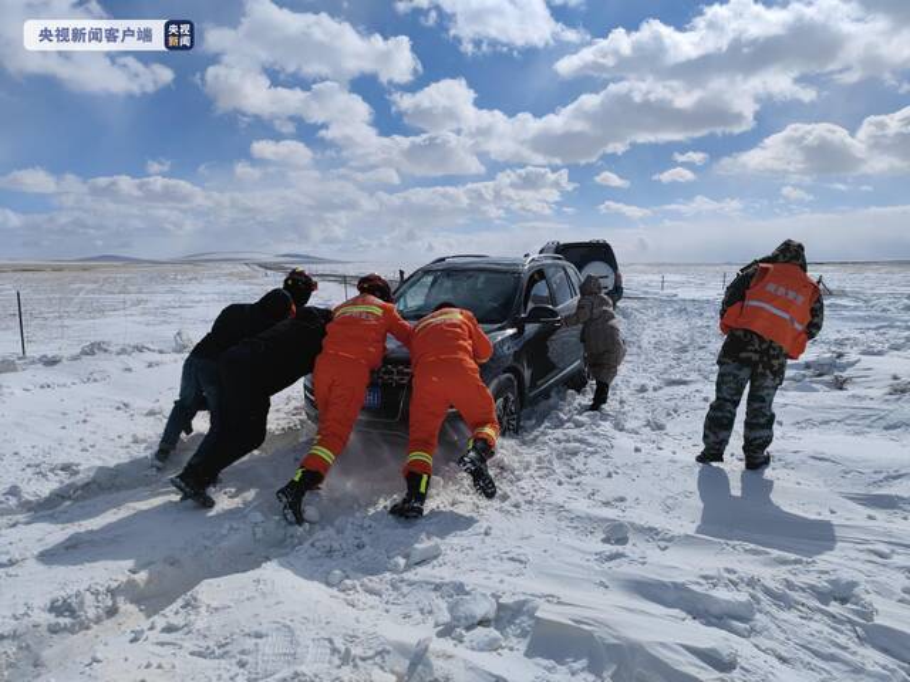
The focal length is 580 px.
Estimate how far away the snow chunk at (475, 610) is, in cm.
268.9
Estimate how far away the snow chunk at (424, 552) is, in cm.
330.7
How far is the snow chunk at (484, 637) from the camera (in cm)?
251.2
